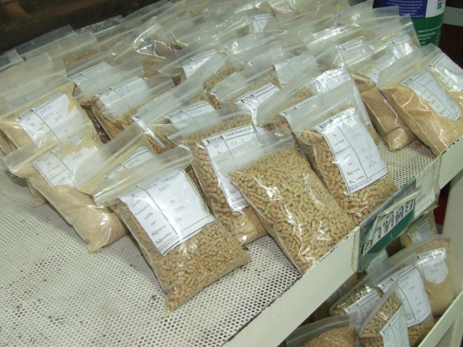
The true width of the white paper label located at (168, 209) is 0.102 m.
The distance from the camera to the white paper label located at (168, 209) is 0.907 m.
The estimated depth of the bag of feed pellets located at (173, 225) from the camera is 0.901 m.
